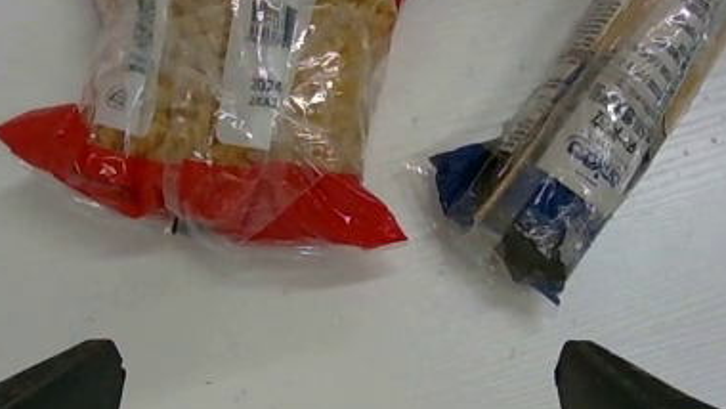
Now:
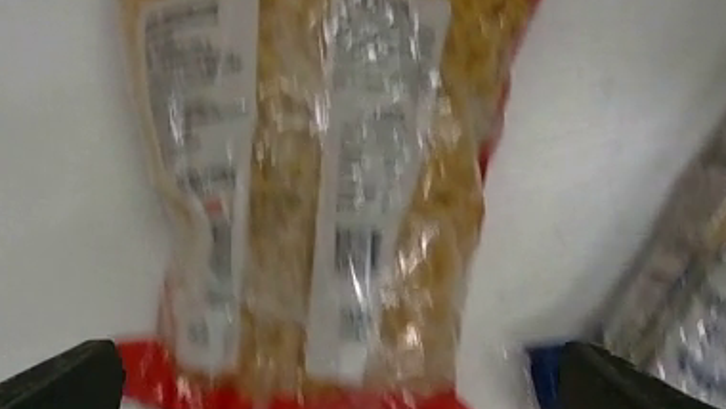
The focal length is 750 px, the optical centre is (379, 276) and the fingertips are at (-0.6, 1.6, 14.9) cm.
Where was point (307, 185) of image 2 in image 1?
out of view
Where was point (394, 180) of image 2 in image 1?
out of view
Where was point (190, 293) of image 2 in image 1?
[111, 60]
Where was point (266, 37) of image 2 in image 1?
out of view
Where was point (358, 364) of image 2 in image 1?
[266, 128]
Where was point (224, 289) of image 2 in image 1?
[145, 55]
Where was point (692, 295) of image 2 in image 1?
[582, 92]
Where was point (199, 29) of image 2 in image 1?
out of view
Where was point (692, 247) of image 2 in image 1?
[583, 53]
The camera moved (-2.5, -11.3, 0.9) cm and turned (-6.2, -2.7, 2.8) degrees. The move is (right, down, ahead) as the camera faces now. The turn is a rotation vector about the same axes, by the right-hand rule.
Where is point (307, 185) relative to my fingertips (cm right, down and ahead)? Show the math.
Match in image 1: out of view, so can't triangulate
Depth by eye ≈ 25.5 cm
Right of the camera = (x - centre x) * depth / focal length = (307 - 379) * 25.5 / 750 = -2.4 cm
Down from the camera = (y - centre y) * depth / focal length = (185 - 276) * 25.5 / 750 = -3.1 cm
From the fingertips = (right, down, depth) - fingertips = (-2.4, -3.1, 25.5) - (-0.6, 1.6, 14.9) = (-1.8, -4.7, 10.6) cm
Would closing now pinch that exact spot? no
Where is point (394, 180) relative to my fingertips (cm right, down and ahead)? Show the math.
Match in image 1: out of view, so can't triangulate
Depth by eye ≈ 25.8 cm
Right of the camera = (x - centre x) * depth / focal length = (394 - 379) * 25.8 / 750 = 0.5 cm
Down from the camera = (y - centre y) * depth / focal length = (180 - 276) * 25.8 / 750 = -3.3 cm
From the fingertips = (right, down, depth) - fingertips = (0.5, -3.3, 25.8) - (-0.6, 1.6, 14.9) = (1.1, -4.9, 10.9) cm
Would closing now pinch that exact spot? no
